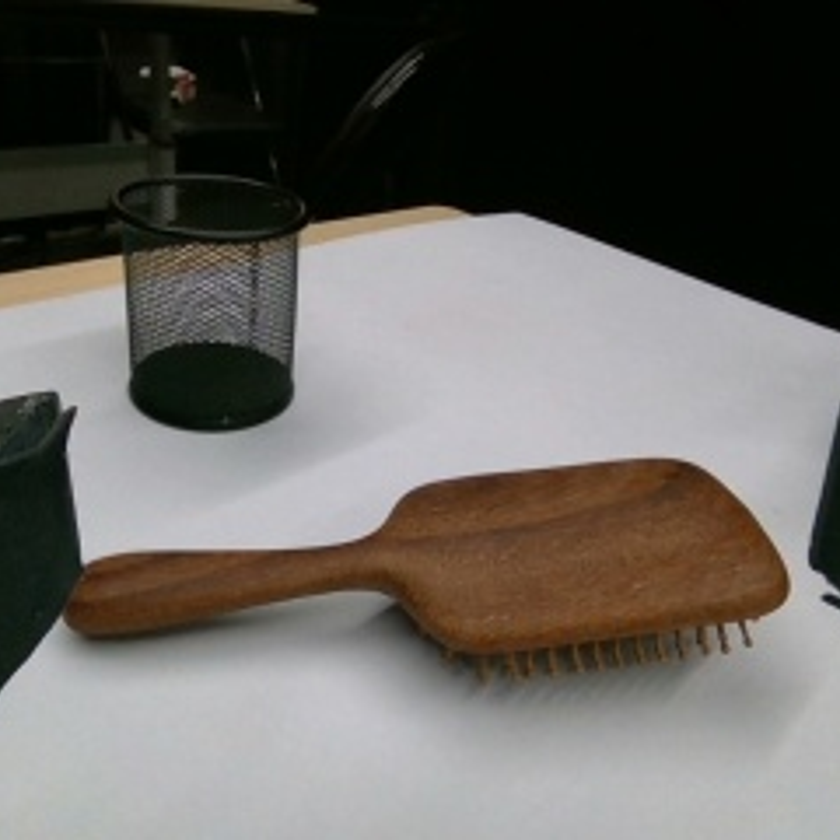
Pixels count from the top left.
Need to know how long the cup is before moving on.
Roughly 124 mm.
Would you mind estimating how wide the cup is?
Roughly 75 mm.
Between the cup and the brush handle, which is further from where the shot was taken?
The cup.
